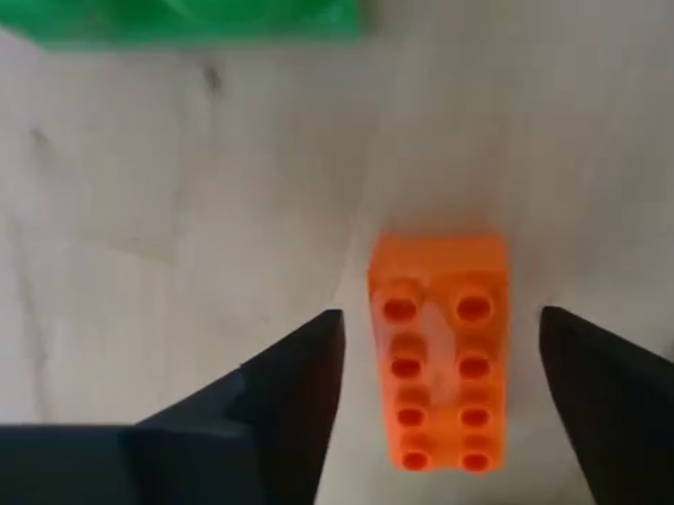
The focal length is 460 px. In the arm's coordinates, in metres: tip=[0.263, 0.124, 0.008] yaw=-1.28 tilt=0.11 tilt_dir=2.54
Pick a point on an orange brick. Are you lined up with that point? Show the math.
Orange brick: at (438, 368)
Where the gripper would land: (443, 336)
Offset right in the image ≈ -0.001 m
Offset up in the image ≈ -0.007 m
Image right, in the arm's axes = (cos(yaw), sin(yaw)) = (cos(-1.28), sin(-1.28)) = (0.287, -0.958)
Image up, in the arm's axes = (-sin(yaw), cos(yaw)) = (0.958, 0.287)
Move = offset right × image right + offset up × image up = -0.001 × (0.287, -0.958) + (-0.007) × (0.958, 0.287) = (-0.007, -0.001) m
New position = tip + move = (0.263, 0.124) + (-0.007, -0.001) = (0.256, 0.123) m
Distance to move = √((-0.007)² + (-0.001)²) = 0.007 m
Lined up (within 0.02 m)? 0.007 < 0.02, so yes
